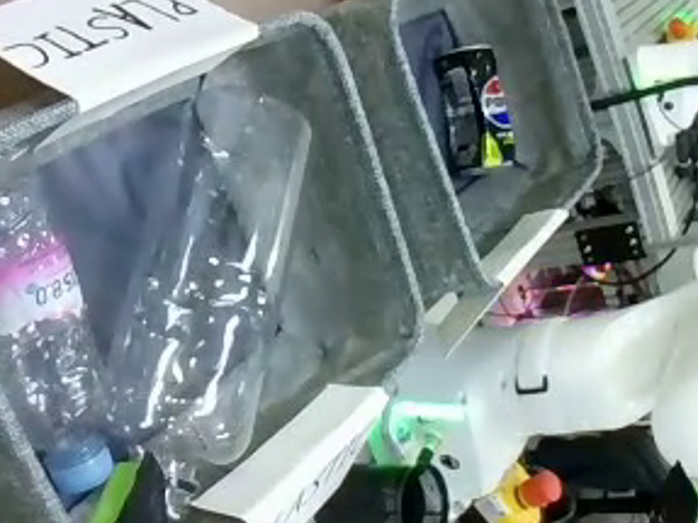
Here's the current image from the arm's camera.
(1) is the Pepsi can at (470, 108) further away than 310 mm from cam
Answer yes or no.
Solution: Yes.
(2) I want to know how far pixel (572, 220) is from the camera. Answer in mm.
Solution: 2031 mm.
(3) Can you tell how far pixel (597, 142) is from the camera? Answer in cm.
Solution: 81.7 cm.
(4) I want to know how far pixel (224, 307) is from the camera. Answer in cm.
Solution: 54.4 cm.
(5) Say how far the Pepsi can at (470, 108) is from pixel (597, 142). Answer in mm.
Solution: 141 mm.
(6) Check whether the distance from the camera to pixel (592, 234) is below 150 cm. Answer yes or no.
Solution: No.
